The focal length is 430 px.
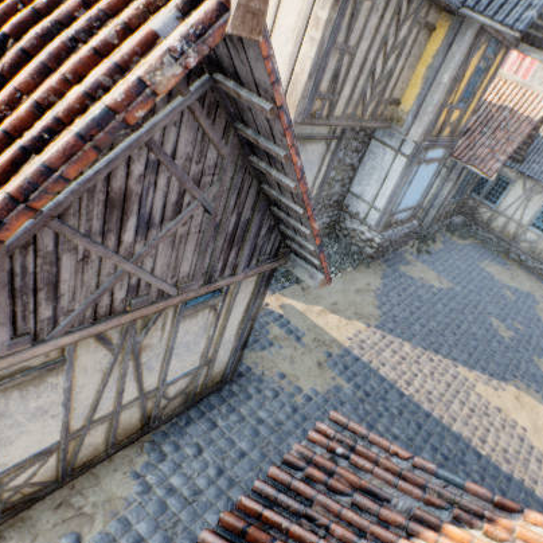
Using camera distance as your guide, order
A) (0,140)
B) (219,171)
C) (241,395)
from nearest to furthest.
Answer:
(0,140), (219,171), (241,395)

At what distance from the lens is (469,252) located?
18.4 m

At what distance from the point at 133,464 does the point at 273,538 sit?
13.7 ft

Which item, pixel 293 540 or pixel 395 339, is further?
pixel 395 339

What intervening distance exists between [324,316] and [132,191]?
26.0ft

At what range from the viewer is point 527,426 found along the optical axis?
9.70m

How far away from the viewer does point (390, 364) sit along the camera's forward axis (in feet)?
33.0

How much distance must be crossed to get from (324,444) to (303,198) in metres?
2.31

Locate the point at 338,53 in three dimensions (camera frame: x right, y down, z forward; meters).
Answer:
(1.33, -4.16, 8.73)

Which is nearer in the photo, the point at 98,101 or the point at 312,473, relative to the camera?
the point at 98,101

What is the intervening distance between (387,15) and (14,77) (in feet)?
28.5

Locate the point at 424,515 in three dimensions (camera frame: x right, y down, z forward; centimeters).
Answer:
(114, 182, 295)

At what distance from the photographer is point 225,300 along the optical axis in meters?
6.14

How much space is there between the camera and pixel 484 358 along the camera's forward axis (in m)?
11.7

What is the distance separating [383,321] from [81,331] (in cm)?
903

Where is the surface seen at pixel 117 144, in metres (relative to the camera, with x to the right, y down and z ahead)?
(-1.07, -0.87, 3.25)

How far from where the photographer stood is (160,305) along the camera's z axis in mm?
4596

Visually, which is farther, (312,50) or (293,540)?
(312,50)

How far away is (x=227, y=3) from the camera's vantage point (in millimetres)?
2479

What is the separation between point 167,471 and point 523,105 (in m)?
17.2

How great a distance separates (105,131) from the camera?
2.34 m

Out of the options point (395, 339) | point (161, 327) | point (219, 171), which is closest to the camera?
point (219, 171)

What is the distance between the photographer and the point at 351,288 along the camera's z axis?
12496 millimetres
